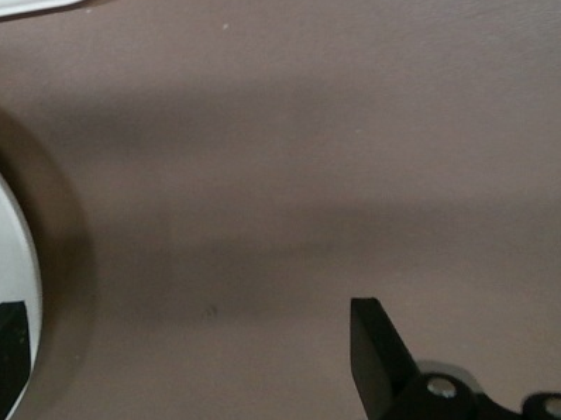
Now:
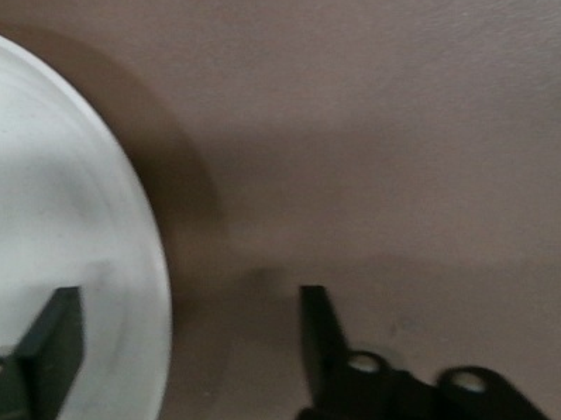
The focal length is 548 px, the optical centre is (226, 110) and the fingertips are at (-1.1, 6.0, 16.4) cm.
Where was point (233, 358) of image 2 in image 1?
[96, 332]
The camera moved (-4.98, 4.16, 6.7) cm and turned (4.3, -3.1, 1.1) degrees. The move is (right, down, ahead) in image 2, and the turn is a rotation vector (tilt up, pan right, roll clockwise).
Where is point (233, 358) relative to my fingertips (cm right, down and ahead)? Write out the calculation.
Same point in image 1: (96, 332)
Lens distortion: small
With the camera's turn undone = (96, 332) rotated by (-4.3, 3.1, -1.1) degrees = (128, 381)
Disparity in x = 128 - 233 = -105 px
Pixels from centre = 128 - 226 = -98 px
Depth = (focal length * move right - pixels from centre * move ahead) / disparity = (548 * (-4.98) - (-98) * 6.7) / (-105) = (-2729.04 - (-656.6)) / (-105) = -2072.44 / (-105) = 19.7 cm
Right of the camera = (x - centre x) * depth / focal length = (233 - 226) * 19.7 / 548 = 0.3 cm
Down from the camera = (y - centre y) * depth / focal length = (358 - 110) * 19.7 / 548 = 8.9 cm
Offset = (right, down, depth) - fingertips = (0.3, 8.9, 19.7) - (-1.1, 6.0, 16.4) = (1.4, 2.9, 3.3) cm
If I closed now, would that point be between the fingertips? no
